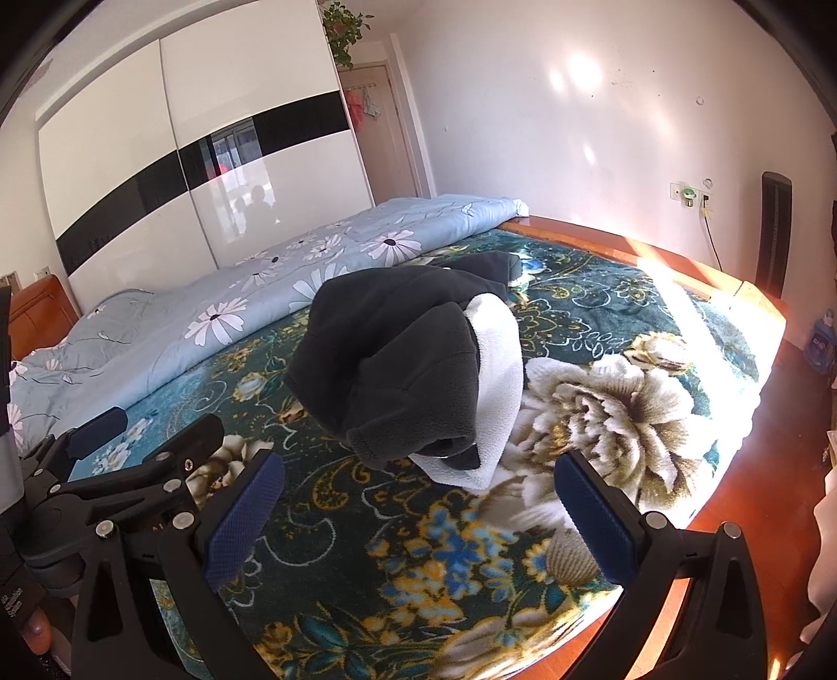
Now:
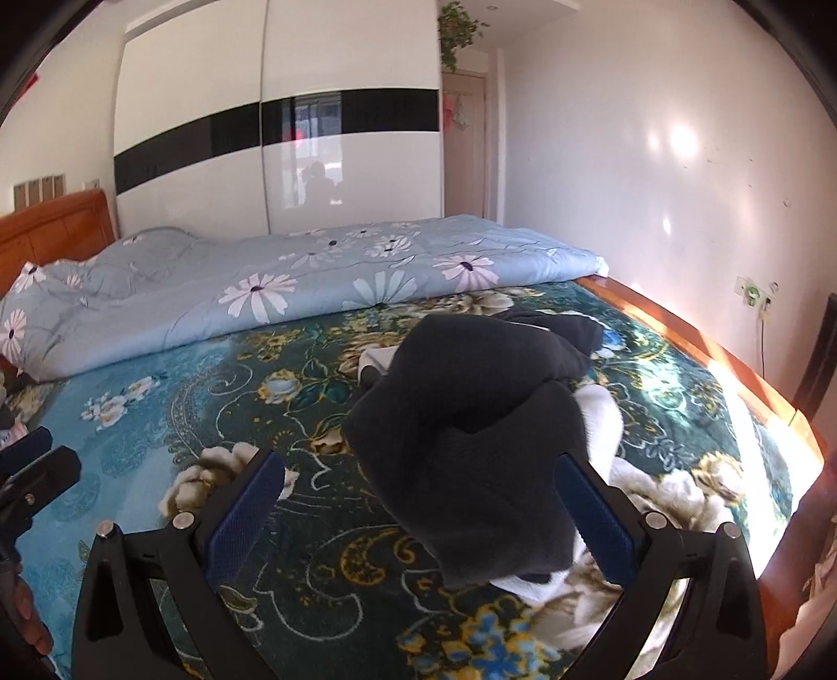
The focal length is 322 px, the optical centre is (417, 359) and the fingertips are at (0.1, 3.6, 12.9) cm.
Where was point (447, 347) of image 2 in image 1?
[345, 298]
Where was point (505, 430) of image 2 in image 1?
[400, 345]
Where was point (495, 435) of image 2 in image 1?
[393, 351]
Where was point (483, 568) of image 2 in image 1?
[384, 444]
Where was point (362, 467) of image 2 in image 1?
[318, 420]
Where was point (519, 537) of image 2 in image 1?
[409, 414]
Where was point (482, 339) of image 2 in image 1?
[373, 284]
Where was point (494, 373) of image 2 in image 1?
[389, 306]
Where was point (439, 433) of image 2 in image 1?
[357, 367]
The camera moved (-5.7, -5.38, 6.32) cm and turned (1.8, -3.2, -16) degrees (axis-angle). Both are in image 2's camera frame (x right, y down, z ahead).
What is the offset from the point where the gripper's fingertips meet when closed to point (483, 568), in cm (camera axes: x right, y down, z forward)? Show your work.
Match in image 1: (384, 444)
Lens distortion: too large to triangulate
Depth by eye: about 14.0 cm
Right of the camera: about 3.5 cm
Down from the camera: about 10.9 cm
From the fingertips = (right, down, depth) - fingertips = (3.5, 10.9, 14.0) - (0.1, 3.6, 12.9) = (3.4, 7.3, 1.1) cm
Would closing now pinch that exact spot? no
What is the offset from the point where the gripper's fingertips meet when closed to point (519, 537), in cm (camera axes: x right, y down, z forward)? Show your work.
Match in image 1: (409, 414)
Lens distortion: too large to triangulate
Depth by eye: about 14.6 cm
Right of the camera: about 5.4 cm
Down from the camera: about 9.5 cm
From the fingertips = (right, down, depth) - fingertips = (5.4, 9.5, 14.6) - (0.1, 3.6, 12.9) = (5.3, 5.9, 1.7) cm
Would closing now pinch that exact spot? no
